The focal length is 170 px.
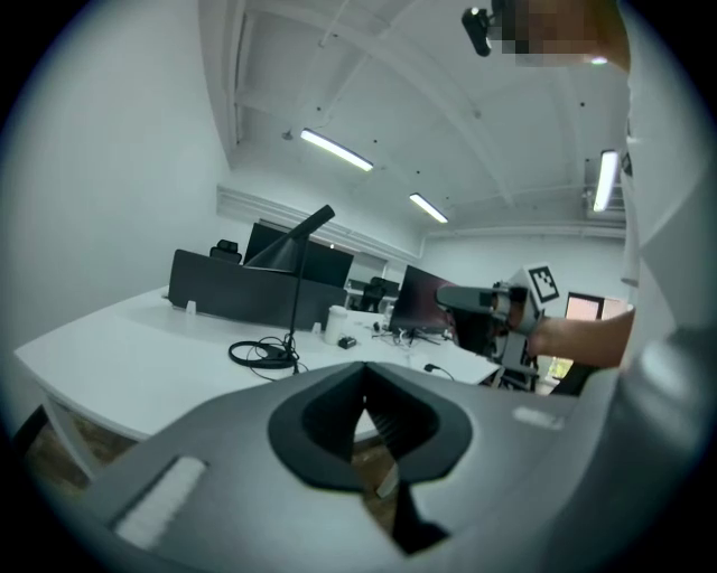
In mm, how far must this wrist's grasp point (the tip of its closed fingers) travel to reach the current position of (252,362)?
482

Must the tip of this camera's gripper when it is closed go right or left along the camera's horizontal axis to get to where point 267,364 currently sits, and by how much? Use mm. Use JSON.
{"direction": "left", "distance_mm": 282}

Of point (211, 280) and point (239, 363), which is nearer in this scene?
point (239, 363)

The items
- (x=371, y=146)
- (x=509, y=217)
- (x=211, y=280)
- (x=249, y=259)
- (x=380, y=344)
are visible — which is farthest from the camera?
(x=509, y=217)

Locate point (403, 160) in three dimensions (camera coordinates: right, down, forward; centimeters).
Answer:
(85.5, -240.2, 279.2)

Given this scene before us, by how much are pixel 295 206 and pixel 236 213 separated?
1.237 meters

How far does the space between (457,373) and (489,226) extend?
404.0 centimetres

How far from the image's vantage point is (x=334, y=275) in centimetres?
105.6

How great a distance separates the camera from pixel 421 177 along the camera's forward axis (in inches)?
122.55

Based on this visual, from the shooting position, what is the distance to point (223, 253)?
231.4cm

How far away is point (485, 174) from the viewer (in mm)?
2405

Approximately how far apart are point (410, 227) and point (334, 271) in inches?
171.26

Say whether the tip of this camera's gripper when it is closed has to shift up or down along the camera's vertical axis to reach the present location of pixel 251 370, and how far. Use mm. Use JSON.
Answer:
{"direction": "down", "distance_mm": 196}

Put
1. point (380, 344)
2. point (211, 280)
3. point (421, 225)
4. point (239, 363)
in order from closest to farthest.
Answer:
point (239, 363) → point (211, 280) → point (380, 344) → point (421, 225)

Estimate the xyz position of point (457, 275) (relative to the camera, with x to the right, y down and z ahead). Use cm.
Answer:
(233.9, -20.2, 370.8)

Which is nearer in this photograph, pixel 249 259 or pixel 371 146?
pixel 249 259

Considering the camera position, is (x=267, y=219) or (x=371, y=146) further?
(x=267, y=219)

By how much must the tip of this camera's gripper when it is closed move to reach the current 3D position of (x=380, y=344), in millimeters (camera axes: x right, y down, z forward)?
(108, 283, 804)

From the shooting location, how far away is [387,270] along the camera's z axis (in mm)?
4627

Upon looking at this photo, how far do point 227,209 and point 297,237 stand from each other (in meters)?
3.665

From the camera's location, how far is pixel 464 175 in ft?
8.706

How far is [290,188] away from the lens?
3.140m

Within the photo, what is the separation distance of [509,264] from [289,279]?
13.192 feet

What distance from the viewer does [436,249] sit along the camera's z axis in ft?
14.302

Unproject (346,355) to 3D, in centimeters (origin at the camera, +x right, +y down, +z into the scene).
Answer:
(-5.5, 30.4, 68.8)

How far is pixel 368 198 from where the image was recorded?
3.990 metres

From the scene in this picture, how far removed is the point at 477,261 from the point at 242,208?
206.61 inches
